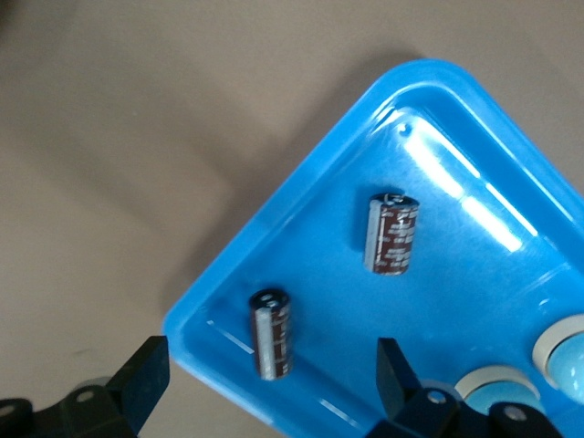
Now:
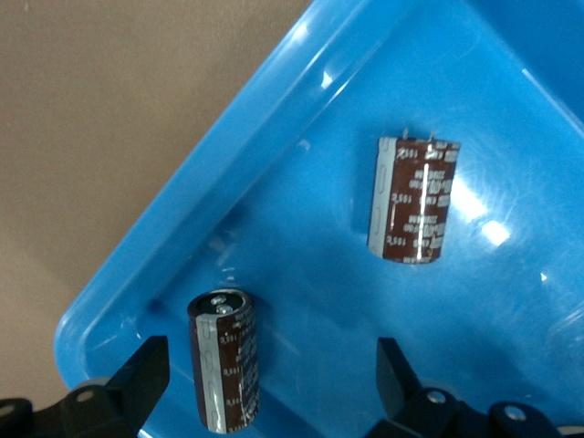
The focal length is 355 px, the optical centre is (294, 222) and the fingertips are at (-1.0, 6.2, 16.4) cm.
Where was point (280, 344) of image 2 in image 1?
[306, 323]
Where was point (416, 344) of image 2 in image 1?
[393, 321]
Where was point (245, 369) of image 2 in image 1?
[286, 340]
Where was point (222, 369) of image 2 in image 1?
[272, 341]
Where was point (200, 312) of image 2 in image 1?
[258, 306]
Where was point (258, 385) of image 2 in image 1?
[292, 349]
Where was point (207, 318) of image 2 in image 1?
[264, 310]
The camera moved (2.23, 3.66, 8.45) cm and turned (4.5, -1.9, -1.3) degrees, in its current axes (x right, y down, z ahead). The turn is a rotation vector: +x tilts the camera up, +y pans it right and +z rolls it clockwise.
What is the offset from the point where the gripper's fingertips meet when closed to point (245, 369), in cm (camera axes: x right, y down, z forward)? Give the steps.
In image 1: (286, 340)
Lens distortion: small
Corrected for the turn = (286, 340) rotated by (-4.5, 1.9, 1.3) degrees = (295, 372)
Shift in x = 295 − 245 = 50 px
Pixels from centre = 295 − 294 = 1 px
Depth = (focal length × move right − pixels from centre × move ahead) ÷ shift = (355 × 2.23 − 1 × 8.45) ÷ 50 = (791.65 − 8.45) ÷ 50 = 783.2 ÷ 50 = 15.7 cm
Right of the camera = (x − centre x) × depth ÷ focal length = (245 − 294) × 15.7 ÷ 355 = -2.2 cm
Down from the camera = (y − centre y) × depth ÷ focal length = (369 − 222) × 15.7 ÷ 355 = 6.5 cm
From the fingertips = (right, down, depth) − fingertips = (-2.2, 6.5, 15.7) − (-1.0, 6.2, 16.4) = (-1.2, 0.3, -0.7) cm
Between the fingers? yes
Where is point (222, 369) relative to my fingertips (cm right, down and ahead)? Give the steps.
In image 1: (272, 341)
Lens distortion: small
Corrected for the turn = (272, 341) rotated by (-4.5, 1.9, 1.3) degrees = (280, 372)
Shift in x = 280 − 222 = 58 px
Pixels from centre = 280 − 294 = -14 px
Depth = (focal length × move right − pixels from centre × move ahead) ÷ shift = (355 × 2.23 − (-14) × 8.45) ÷ 58 = (791.65 − (-118.3)) ÷ 58 = 909.95 ÷ 58 = 15.7 cm
Right of the camera = (x − centre x) × depth ÷ focal length = (222 − 294) × 15.7 ÷ 355 = -3.2 cm
Down from the camera = (y − centre y) × depth ÷ focal length = (369 − 222) × 15.7 ÷ 355 = 6.5 cm
From the fingertips = (right, down, depth) − fingertips = (-3.2, 6.5, 15.7) − (-1.0, 6.2, 16.4) = (-2.2, 0.3, -0.7) cm
Between the fingers? maybe
